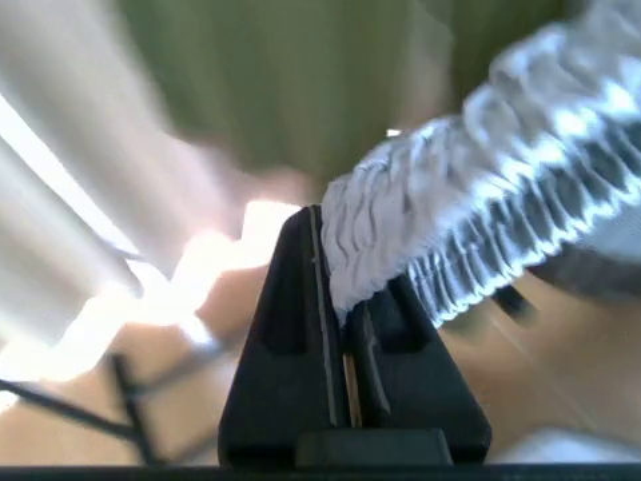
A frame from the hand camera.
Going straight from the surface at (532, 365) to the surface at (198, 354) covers 0.619 m.
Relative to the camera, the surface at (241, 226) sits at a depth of 0.804 m.
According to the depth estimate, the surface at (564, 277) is 0.819 m from the camera.
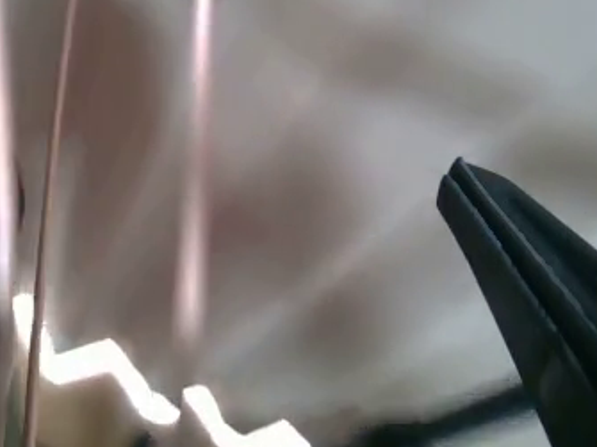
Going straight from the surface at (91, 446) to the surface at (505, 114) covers 0.800 m.
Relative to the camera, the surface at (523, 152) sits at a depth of 0.521 m.
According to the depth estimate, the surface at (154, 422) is 0.979 m from the camera.
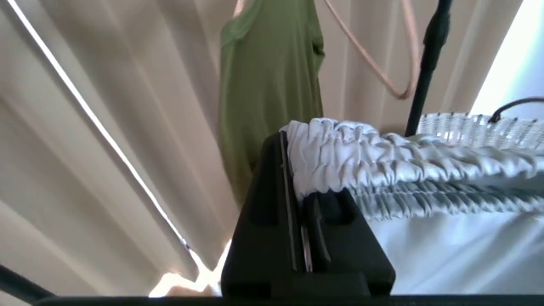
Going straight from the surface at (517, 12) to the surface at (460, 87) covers 0.279 m.
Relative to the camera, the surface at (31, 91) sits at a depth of 0.411 m.
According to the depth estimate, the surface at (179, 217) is 0.720 m from the camera.
